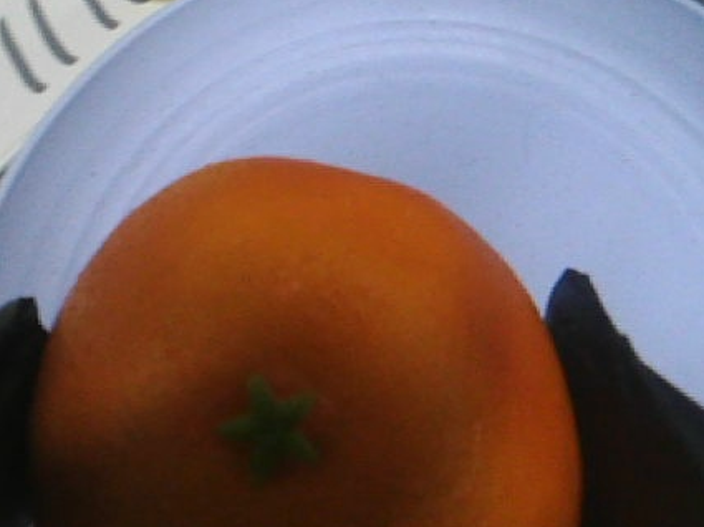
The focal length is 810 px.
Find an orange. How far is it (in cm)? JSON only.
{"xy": [303, 418], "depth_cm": 8.2}
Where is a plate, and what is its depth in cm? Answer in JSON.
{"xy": [608, 130], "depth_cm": 22.7}
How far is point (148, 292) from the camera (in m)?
0.091
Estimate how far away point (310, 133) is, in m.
0.229
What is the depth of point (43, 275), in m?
0.199
